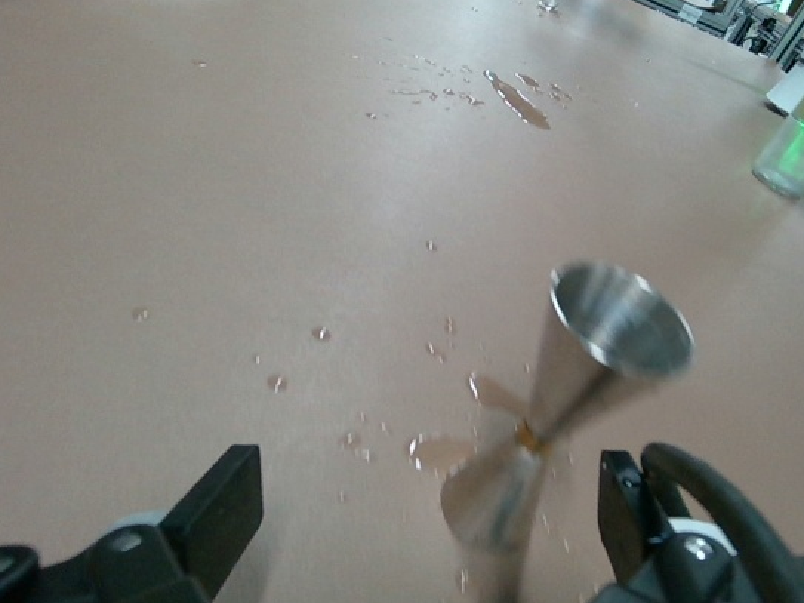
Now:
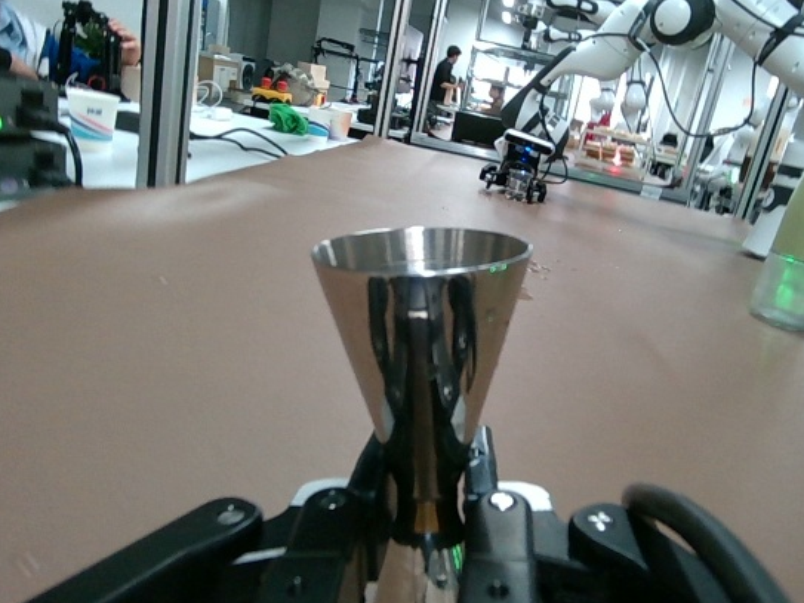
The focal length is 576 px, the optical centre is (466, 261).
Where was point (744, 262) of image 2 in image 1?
[762, 116]
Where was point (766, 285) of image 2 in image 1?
[775, 146]
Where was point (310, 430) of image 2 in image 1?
[348, 234]
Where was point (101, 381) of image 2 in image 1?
[165, 167]
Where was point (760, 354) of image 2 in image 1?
[748, 214]
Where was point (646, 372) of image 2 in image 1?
[641, 218]
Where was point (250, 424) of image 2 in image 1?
[298, 223]
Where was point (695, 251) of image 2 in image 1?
[717, 94]
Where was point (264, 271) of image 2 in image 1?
[297, 66]
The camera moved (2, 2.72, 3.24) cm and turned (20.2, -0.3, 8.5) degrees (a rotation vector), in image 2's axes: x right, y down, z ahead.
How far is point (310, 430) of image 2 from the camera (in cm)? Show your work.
Same point in image 1: (348, 234)
Lens distortion: small
Corrected for the turn = (348, 234) rotated by (-20.2, 0.3, -8.5) degrees = (358, 461)
Disparity in x = 358 - 310 = 48 px
Pixels from centre = 358 - 466 = -108 px
Depth = (focal length · move right - pixels from centre · move ahead) / disparity = (576 · 2 - (-108) · 3.24) / 48 = (1152 - (-349.92)) / 48 = 1501.92 / 48 = 31.3 cm
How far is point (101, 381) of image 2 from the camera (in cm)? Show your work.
Same point in image 1: (165, 167)
Lens distortion: small
Corrected for the turn = (165, 167) rotated by (-20.2, 0.3, -8.5) degrees = (168, 418)
Disparity in x = 168 - 101 = 67 px
Pixels from centre = 168 - 466 = -298 px
Depth = (focal length · move right - pixels from centre · move ahead) / disparity = (576 · 2 - (-298) · 3.24) / 67 = (1152 - (-965.52)) / 67 = 2117.52 / 67 = 31.6 cm
